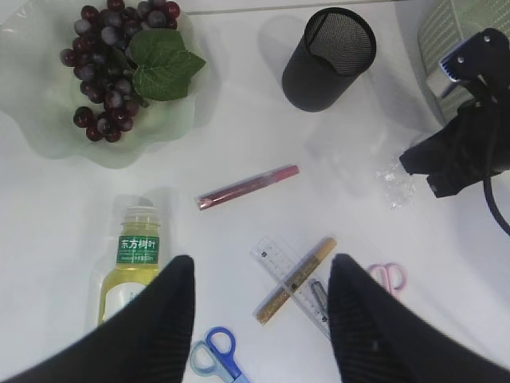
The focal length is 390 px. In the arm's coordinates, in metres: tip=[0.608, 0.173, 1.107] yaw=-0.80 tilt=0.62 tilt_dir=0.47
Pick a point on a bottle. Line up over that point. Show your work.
Bottle: at (135, 270)
Going straight down, the gripper lands at: (197, 269)
Gap right in the picture ≈ -0.063 m
Gap up in the picture ≈ 0.000 m
Picture right, in the arm's axes = (cos(yaw), sin(yaw)) = (cos(-0.80), sin(-0.80)) = (0.697, -0.717)
Picture up, in the arm's axes = (-sin(yaw), cos(yaw)) = (0.717, 0.697)
Move = gap right · picture right + gap up · picture up = -0.063 · (0.697, -0.717) + 0.000 · (0.717, 0.697) = (-0.044, 0.045) m
New position = tip + move = (0.608, 0.173) + (-0.044, 0.045) = (0.564, 0.218) m
Length of the move = √((-0.044)² + 0.045²) = 0.063 m
Lined up before the move (within 0.02 m)? 0.063 ≥ 0.02, so no
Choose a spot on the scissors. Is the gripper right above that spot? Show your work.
Scissors: at (224, 367)
Going straight down, the gripper lands at: (197, 269)
Gap right in the picture ≈ 0.033 m
Gap up in the picture ≈ -0.101 m
Picture right, in the arm's axes = (cos(yaw), sin(yaw)) = (cos(-0.80), sin(-0.80)) = (0.697, -0.717)
Picture up, in the arm's axes = (-sin(yaw), cos(yaw)) = (0.717, 0.697)
Move = gap right · picture right + gap up · picture up = 0.033 · (0.697, -0.717) + (-0.101) · (0.717, 0.697) = (-0.049, -0.094) m
New position = tip + move = (0.608, 0.173) + (-0.049, -0.094) = (0.559, 0.079) m
Length of the move = √((-0.049)² + (-0.094)²) = 0.106 m
Lined up (within 0.02 m)? 0.106 ≥ 0.02, so no
